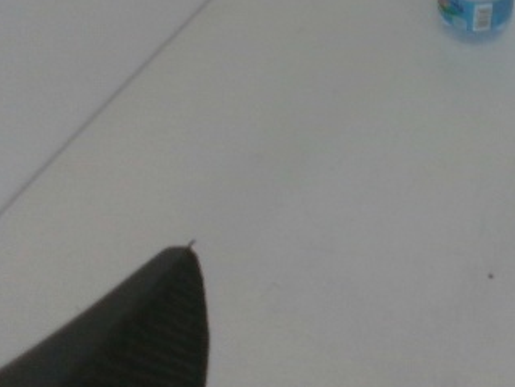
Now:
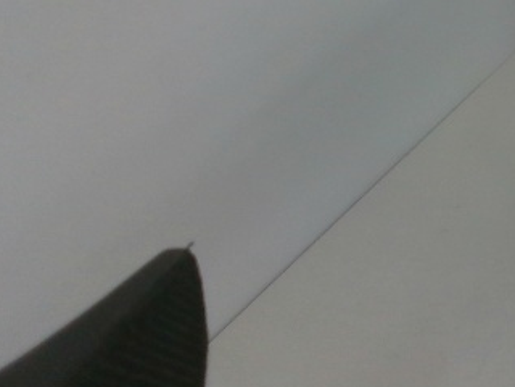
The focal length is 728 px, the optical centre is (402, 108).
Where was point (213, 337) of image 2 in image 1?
[57, 153]
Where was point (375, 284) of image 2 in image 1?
[230, 87]
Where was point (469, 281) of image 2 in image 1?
[327, 76]
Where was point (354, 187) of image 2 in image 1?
out of view
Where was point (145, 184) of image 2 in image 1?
out of view
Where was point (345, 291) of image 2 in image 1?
[198, 96]
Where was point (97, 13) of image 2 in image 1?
out of view
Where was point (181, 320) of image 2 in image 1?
on the gripper
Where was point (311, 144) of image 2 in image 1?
out of view
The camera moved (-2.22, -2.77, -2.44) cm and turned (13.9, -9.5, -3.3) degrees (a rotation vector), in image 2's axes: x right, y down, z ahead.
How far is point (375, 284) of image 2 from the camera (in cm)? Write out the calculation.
In image 1: (230, 87)
Lens distortion: small
Corrected for the turn = (230, 87) rotated by (-13.9, 9.5, 3.3) degrees = (348, 258)
Disparity in x = 348 - 375 = -27 px
Pixels from centre = 348 - 402 = -54 px
Depth = (focal length · move right - pixels from centre · move ahead) / disparity = (728 · (-2.22) - (-54) · (-2.44)) / (-27) = (-1616.16 - 131.76) / (-27) = -1747.92 / (-27) = 64.7 cm
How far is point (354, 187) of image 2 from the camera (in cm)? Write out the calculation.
In image 1: out of view, so can't triangulate
Depth by eye ≈ 70.8 cm
